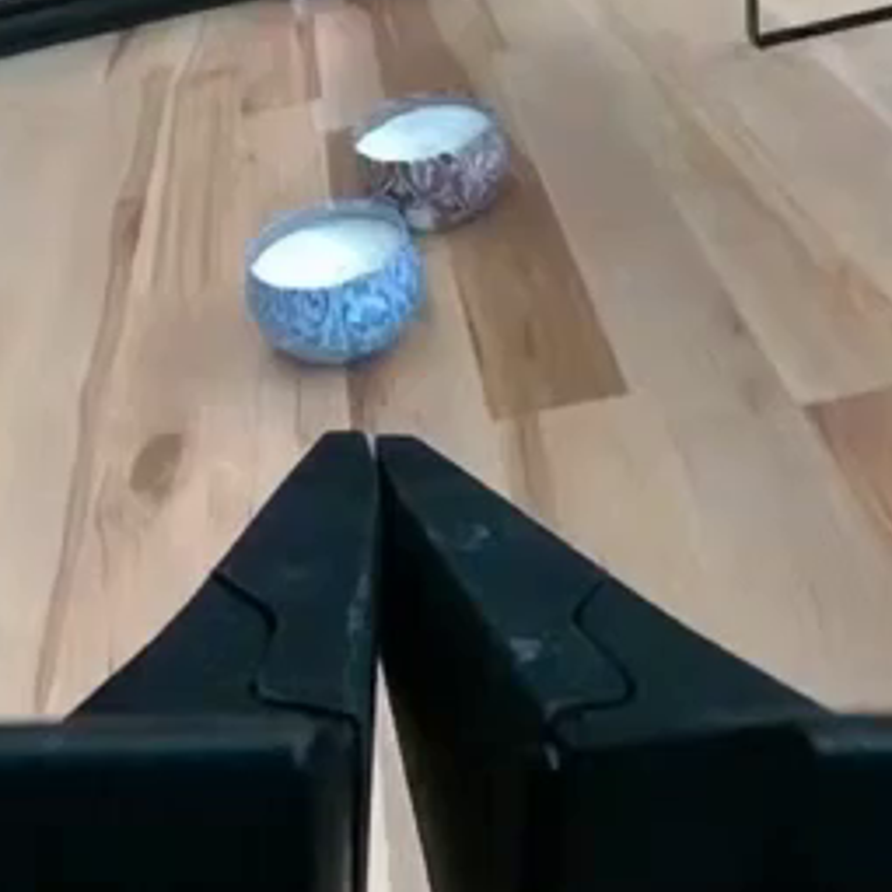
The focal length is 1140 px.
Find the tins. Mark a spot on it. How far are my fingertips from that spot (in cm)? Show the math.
Where the fingertips would meet: at (390, 476), depth ≈ 10.9 cm
Tins: at (348, 281), depth ≈ 38.2 cm
Ahead = object depth − fingertip depth = 38.2 − 10.9 = 27.3 cm
Right of the fingertips ≈ 1.2 cm
Down from the fingertips ≈ -1.9 cm
Total distance = √(ahead² + right² + down²) = √(27.3² + 1.2² + (-1.9)²) = 27.4 cm
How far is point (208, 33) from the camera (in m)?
0.711
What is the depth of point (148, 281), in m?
0.480
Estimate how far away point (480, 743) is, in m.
0.070
